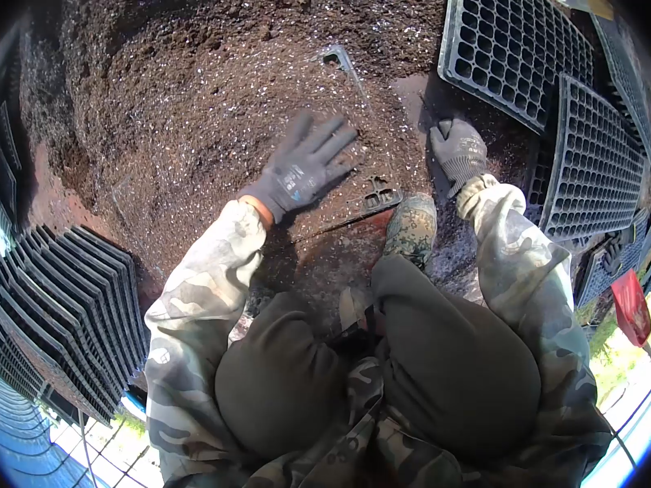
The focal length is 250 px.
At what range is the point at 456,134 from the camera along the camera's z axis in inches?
11.71

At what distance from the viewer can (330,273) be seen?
52.9 cm

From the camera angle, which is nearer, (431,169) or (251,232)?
(251,232)

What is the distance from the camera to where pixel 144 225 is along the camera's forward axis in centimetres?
42.2

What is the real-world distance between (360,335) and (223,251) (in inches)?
10.28

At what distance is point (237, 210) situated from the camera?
1.010 ft

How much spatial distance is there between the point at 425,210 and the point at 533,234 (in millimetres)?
206

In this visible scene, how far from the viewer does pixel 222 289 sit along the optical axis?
0.886 ft

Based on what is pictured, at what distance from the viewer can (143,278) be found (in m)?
0.55

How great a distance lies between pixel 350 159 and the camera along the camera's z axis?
33.7 cm

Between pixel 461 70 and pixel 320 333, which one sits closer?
pixel 461 70

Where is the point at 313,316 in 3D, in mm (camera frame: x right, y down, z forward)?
(-30, 176, 596)

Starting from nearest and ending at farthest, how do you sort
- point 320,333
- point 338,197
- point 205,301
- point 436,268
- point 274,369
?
point 274,369 → point 205,301 → point 338,197 → point 436,268 → point 320,333

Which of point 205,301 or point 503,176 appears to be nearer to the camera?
point 205,301

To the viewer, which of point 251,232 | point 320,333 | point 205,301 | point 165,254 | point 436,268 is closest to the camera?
point 205,301

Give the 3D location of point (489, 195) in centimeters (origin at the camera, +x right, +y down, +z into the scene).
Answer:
(21.2, -6.3, 27.0)

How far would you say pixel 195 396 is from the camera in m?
0.17

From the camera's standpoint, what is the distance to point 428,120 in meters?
0.36

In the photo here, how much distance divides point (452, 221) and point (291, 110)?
0.37 meters

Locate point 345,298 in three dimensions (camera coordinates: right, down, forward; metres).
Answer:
(0.040, 0.110, 0.493)

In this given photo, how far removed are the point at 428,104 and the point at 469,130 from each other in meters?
0.10

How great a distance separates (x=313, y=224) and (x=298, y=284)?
17.9 cm

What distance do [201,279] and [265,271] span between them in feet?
0.90
